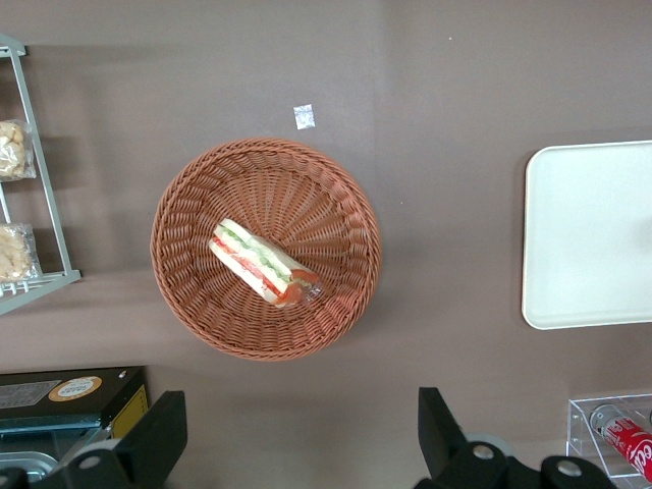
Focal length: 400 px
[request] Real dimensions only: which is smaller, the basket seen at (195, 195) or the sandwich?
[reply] the sandwich
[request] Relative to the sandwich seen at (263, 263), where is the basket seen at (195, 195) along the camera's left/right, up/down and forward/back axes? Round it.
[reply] left by 10 centimetres, up by 9 centimetres, forward by 5 centimetres
